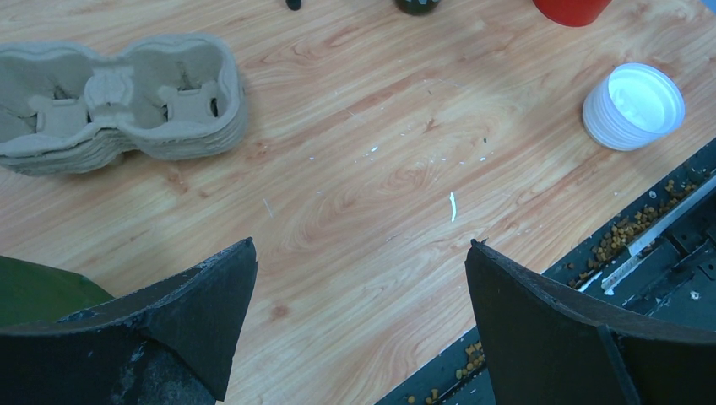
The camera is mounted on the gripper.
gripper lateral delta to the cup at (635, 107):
Right: 31.4 cm
